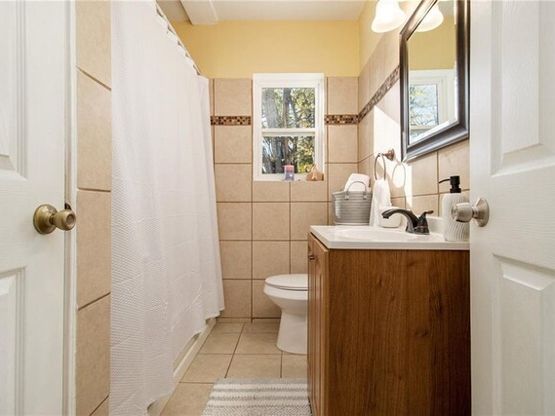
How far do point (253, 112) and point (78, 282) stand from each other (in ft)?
6.47

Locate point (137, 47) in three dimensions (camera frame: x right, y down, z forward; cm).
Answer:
(-53, -61, 117)

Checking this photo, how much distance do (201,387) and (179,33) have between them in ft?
8.26

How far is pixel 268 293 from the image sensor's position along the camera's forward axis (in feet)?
6.33

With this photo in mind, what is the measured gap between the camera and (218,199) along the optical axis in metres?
2.45

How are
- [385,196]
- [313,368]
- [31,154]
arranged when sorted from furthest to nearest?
[385,196], [313,368], [31,154]

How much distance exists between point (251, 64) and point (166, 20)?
105 centimetres

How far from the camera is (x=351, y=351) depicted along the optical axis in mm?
799

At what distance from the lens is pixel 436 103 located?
1.23m

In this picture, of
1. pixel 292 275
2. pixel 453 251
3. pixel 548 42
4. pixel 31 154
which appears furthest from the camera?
pixel 292 275

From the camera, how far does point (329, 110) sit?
2445mm

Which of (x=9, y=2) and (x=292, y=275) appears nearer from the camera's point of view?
(x=9, y=2)

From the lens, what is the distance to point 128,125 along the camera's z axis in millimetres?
1098

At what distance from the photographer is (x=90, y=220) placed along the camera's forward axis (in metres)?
0.81

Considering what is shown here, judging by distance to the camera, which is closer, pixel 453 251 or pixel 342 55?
pixel 453 251

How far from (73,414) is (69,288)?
300 millimetres

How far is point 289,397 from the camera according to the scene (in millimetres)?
1493

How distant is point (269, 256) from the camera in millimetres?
2441

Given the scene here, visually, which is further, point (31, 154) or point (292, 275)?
point (292, 275)

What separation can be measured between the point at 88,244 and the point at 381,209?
4.36 ft

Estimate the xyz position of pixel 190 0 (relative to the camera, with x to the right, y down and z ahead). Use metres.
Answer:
(-0.61, -1.45, 2.17)

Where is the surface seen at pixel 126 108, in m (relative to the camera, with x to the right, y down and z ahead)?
(-0.53, -0.35, 1.09)

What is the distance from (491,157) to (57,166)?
3.00 ft
